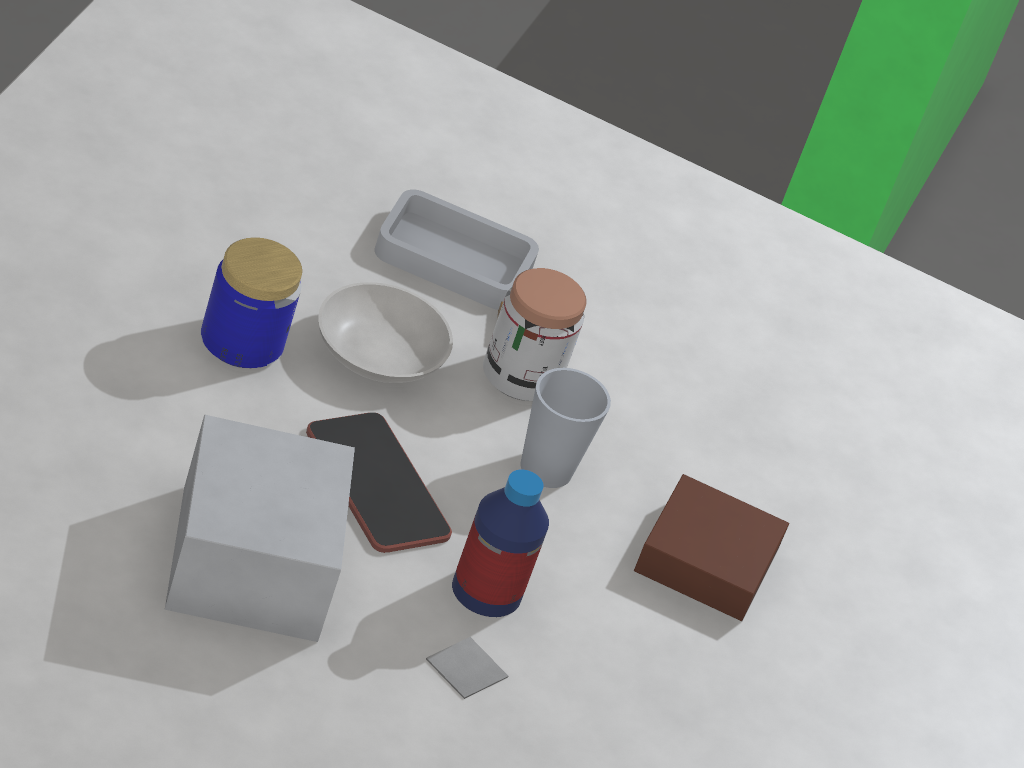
Taking depth into account, what's the distance between the tile at [467, 667] and the point at [383, 518]? around 0.17 m
Give an estimate of the distance between the box at [711, 547] and the point at [791, 730]. around 0.18 m
distance from camera to the jar at [252, 303]? around 3.24 m
Let me know the depth of the point at [513, 350]. around 3.32 m
For my depth test, please say which of the tile at [467, 667] and the point at [653, 248] is the farther object. the point at [653, 248]
In this picture, how far from the camera is the box at [711, 547]? around 3.23 m
Guess how far the point at [903, 189] is from the lens. around 5.02 m
Estimate depth: the point at [791, 730]. around 3.14 m
